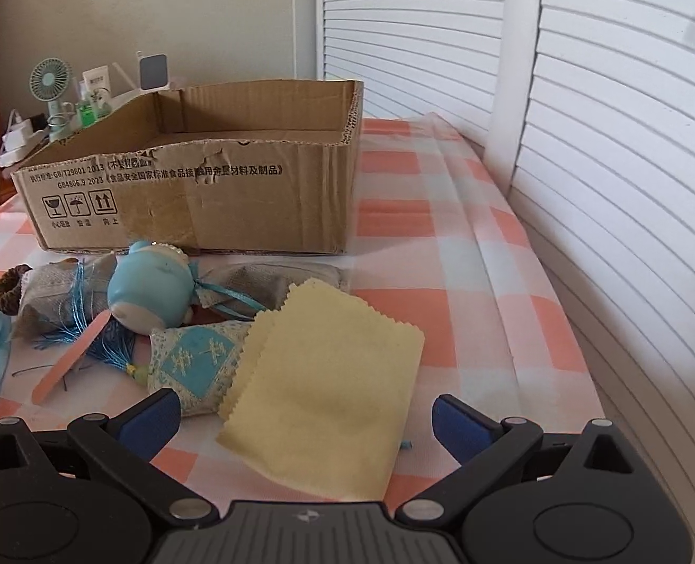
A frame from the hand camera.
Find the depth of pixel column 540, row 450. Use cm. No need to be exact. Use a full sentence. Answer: The z-distance from the camera to pixel column 540, row 450 is 9 centimeters.
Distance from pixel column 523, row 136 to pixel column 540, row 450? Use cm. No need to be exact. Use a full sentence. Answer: The segment joining pixel column 540, row 450 and pixel column 523, row 136 has a length of 35 centimeters.
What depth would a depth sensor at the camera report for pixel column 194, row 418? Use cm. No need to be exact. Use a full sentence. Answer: The depth of pixel column 194, row 418 is 16 centimeters.
